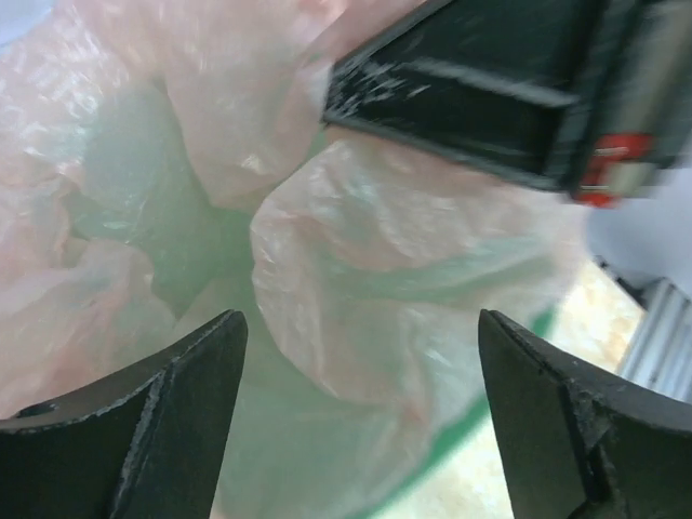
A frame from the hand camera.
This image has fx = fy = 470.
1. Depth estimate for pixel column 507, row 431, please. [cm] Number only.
11.7
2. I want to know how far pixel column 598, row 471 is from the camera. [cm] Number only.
7.1
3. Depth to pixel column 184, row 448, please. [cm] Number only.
10.0
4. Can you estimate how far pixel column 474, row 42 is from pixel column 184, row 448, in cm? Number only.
12.5
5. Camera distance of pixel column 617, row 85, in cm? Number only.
10.9
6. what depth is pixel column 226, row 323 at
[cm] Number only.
13.0
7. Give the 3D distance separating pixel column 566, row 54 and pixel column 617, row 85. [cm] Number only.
1.8
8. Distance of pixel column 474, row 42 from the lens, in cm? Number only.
12.7
